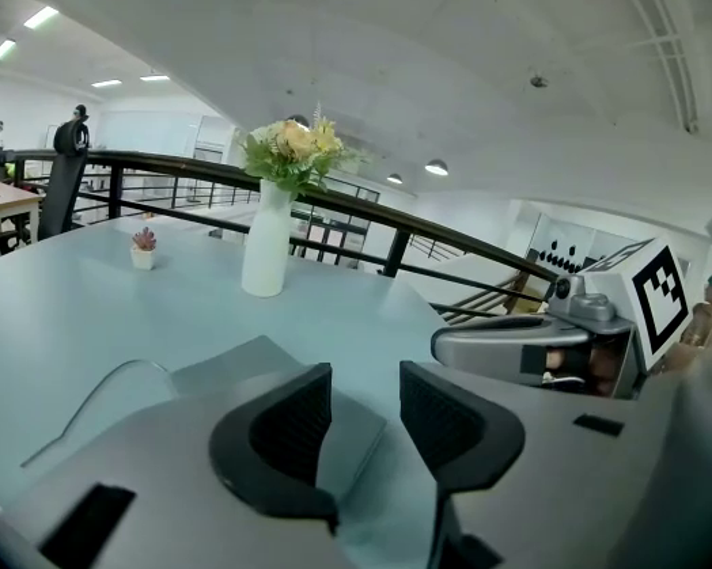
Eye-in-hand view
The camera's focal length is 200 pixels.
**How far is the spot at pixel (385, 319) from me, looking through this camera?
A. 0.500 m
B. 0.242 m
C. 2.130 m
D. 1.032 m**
A. 0.500 m

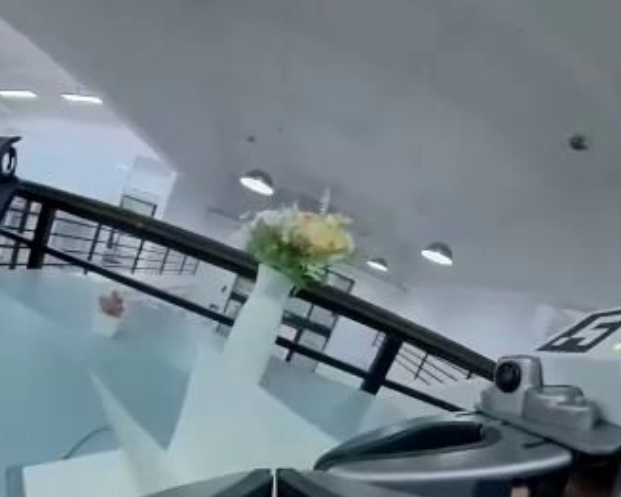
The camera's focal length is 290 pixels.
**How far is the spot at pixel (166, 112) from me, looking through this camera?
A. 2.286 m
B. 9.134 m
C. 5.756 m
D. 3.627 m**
D. 3.627 m

